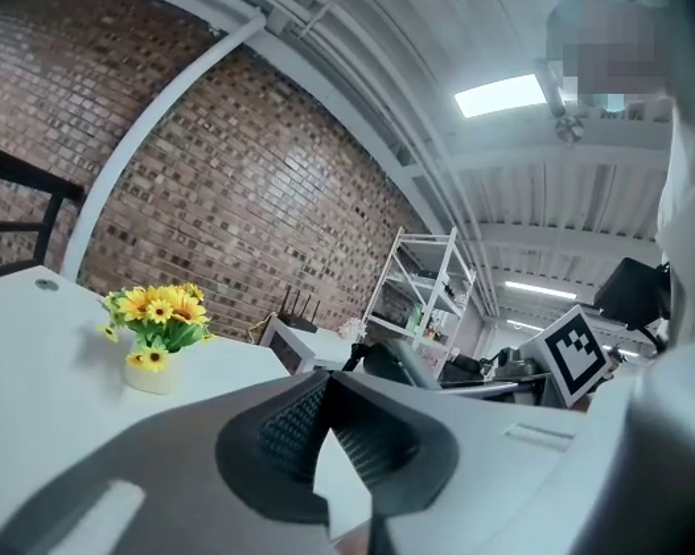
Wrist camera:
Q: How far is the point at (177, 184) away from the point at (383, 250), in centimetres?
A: Around 176.9 centimetres
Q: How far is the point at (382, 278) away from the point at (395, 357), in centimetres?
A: Around 186.7 centimetres
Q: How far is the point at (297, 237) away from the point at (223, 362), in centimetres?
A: Around 105.0 centimetres
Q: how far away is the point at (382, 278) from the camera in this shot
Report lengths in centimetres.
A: Around 201.3 centimetres
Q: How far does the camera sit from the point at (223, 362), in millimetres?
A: Around 438 millimetres
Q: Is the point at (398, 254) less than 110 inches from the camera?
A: Yes
